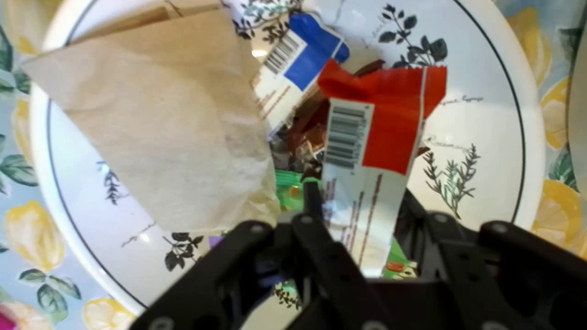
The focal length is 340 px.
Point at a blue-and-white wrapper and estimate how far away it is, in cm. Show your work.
Location: (293, 59)
Edge pixels: (258, 99), (328, 28)
Span in pixels = √((328 − 258)² + (99 − 28)²) = 100 px
Actual span ≈ 6.6 cm
Distance from the camera = focal length × actual span / span in pixels = 340 × 6.6 / 100 = 22.4 cm
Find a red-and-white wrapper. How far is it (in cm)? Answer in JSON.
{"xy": [366, 132], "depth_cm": 14.1}
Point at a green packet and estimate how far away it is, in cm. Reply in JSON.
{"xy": [290, 191], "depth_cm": 26.6}
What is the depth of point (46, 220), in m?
0.338
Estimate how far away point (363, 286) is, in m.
0.084
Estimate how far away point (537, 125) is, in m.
0.188
